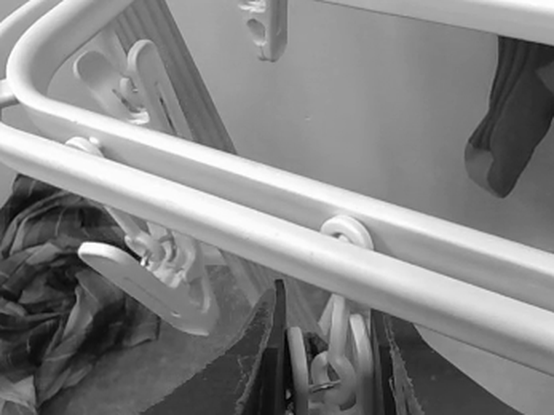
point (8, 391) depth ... 71.5 centimetres
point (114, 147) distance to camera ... 16.0 centimetres
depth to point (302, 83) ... 63.5 centimetres
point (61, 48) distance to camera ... 19.2 centimetres
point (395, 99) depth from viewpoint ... 61.4 centimetres
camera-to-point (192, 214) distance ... 13.4 centimetres
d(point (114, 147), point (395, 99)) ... 48.9 centimetres
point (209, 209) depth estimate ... 13.2 centimetres
